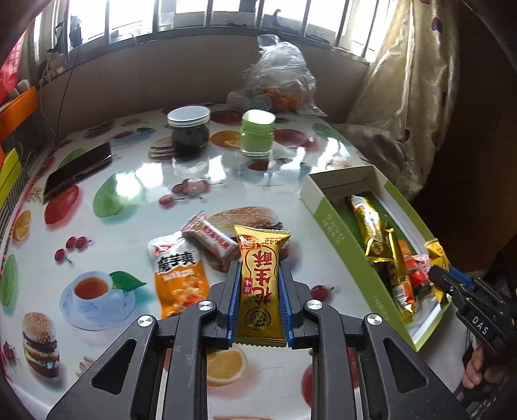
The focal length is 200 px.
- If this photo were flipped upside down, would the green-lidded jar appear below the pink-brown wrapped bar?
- Yes
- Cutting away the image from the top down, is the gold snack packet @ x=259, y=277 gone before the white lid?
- No
